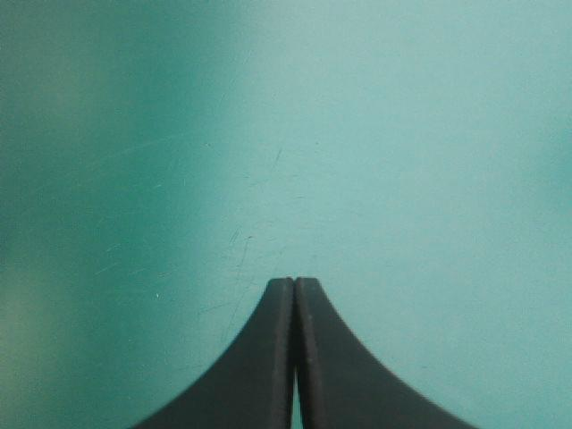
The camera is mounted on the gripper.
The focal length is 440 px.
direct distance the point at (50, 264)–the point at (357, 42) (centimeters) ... 35.1
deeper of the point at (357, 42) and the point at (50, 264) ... point at (357, 42)
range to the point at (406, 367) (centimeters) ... 36.1
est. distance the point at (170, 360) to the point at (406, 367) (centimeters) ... 19.1
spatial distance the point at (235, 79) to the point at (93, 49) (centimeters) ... 14.4
